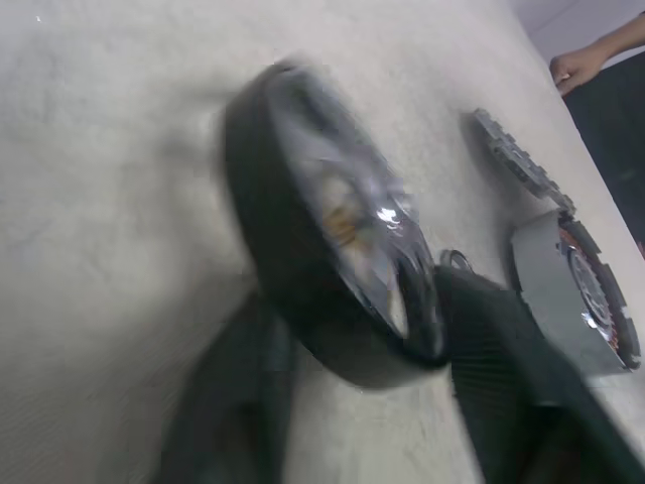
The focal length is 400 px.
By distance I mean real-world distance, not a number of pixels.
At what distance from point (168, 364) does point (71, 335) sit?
19 mm

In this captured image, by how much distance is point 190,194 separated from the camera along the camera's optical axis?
10.5cm

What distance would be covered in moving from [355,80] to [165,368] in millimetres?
162

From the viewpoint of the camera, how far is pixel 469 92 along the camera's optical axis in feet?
1.03

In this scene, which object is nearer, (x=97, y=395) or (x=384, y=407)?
(x=97, y=395)

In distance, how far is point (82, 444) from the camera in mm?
69

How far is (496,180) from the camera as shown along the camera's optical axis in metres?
0.27

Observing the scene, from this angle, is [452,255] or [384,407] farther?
[452,255]

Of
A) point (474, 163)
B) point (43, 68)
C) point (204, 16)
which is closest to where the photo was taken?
point (43, 68)

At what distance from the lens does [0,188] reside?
0.08m

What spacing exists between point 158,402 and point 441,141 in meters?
0.21

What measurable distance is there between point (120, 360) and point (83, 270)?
0.02 meters

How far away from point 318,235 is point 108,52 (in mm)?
85

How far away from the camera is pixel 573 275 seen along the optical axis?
19.8 cm

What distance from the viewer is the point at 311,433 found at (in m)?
0.10

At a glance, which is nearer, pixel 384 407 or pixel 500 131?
pixel 384 407

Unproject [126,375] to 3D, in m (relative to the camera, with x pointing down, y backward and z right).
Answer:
(0.026, -0.078, -0.039)

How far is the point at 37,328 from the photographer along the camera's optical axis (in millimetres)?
72

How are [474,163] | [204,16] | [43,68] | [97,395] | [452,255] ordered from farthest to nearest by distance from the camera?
[474,163]
[452,255]
[204,16]
[43,68]
[97,395]

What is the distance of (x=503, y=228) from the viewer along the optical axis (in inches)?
9.58

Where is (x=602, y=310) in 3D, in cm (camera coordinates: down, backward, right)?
(3.5, -20.8, 14.8)

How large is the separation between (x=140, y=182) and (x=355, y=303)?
0.207 feet

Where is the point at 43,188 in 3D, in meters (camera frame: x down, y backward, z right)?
(-0.012, -0.083, -0.059)
